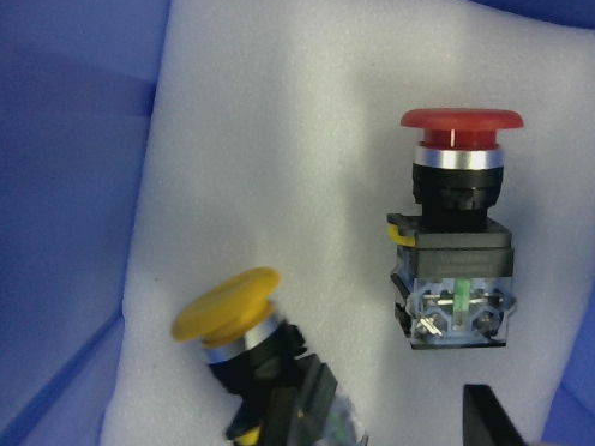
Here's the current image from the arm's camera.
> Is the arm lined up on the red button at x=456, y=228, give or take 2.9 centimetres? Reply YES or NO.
NO.
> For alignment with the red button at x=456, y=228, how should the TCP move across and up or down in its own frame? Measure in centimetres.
right: 2.9 / up: 4.9
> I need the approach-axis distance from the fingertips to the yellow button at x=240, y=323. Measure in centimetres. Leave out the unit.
3.4
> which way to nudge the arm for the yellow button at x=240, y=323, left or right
left
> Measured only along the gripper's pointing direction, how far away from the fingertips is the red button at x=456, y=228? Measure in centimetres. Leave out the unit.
3.8
